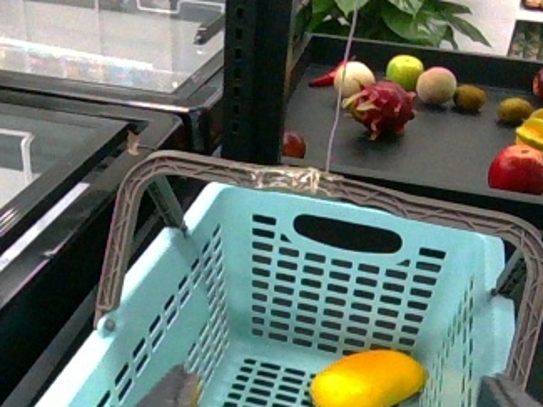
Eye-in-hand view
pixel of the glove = not in frame
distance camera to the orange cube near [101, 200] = can't see any orange cube
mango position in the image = [368, 382]
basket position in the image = [238, 292]
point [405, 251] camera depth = 65.1 cm
